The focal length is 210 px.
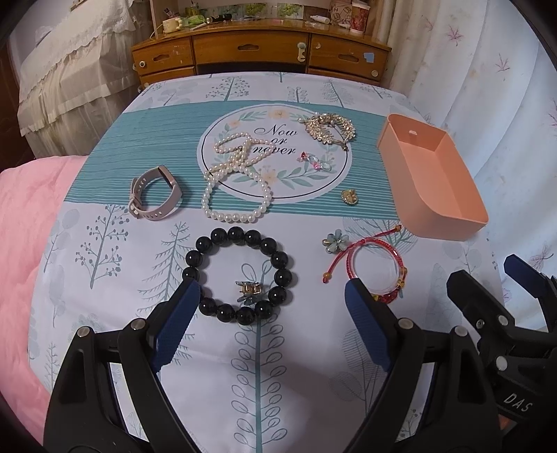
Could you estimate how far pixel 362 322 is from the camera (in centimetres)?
8.6

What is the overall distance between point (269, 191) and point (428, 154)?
27.8 cm

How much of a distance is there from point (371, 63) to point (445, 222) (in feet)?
2.825

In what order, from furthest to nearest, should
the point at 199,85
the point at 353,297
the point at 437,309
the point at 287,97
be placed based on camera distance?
1. the point at 199,85
2. the point at 287,97
3. the point at 437,309
4. the point at 353,297

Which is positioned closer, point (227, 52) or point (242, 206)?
point (242, 206)

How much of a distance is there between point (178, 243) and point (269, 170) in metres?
0.128

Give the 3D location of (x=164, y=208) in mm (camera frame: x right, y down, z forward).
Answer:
(-111, -11, 198)

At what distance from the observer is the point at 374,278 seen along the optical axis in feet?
0.581

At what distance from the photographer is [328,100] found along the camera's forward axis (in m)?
0.343

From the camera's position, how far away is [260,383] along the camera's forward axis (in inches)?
5.15

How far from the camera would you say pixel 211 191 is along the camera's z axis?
0.737ft

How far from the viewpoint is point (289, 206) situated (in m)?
0.216

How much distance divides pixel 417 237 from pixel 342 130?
17.9 cm

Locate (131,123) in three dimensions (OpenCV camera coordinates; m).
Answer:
(-0.267, -0.181, 0.309)

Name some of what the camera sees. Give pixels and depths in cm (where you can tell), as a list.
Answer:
- gold brooch (349, 197): 21.9 cm
- pink blanket (24, 251)
- black bead bracelet (240, 275)
- red cord bracelet (376, 272)
- blue flower charm (335, 240): 19.6 cm
- grey watch band (155, 194)

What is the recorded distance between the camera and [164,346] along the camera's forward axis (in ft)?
0.214

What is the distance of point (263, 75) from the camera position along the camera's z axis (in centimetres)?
39.8

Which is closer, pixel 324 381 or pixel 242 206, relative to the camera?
pixel 324 381
